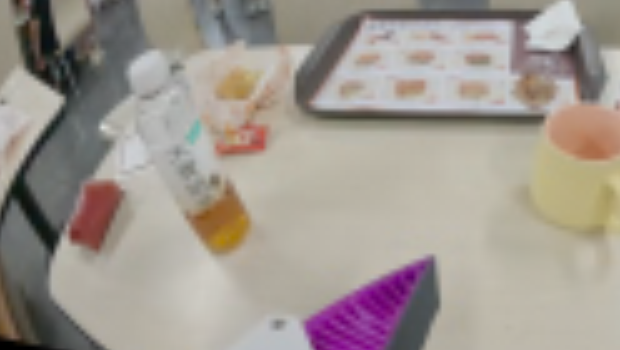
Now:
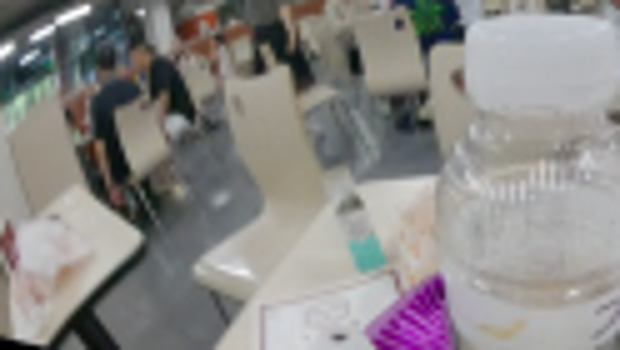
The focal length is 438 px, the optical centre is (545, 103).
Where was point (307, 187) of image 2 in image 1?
[188, 50]
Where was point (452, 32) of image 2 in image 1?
out of view
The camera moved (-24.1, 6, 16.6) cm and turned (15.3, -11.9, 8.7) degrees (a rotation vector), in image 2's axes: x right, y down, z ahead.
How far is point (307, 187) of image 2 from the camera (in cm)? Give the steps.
In image 1: (188, 50)
Lens distortion: too large to triangulate
Depth ~ 107.0 cm
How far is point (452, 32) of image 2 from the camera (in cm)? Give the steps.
In image 1: out of view, so can't triangulate
Depth ~ 234.6 cm
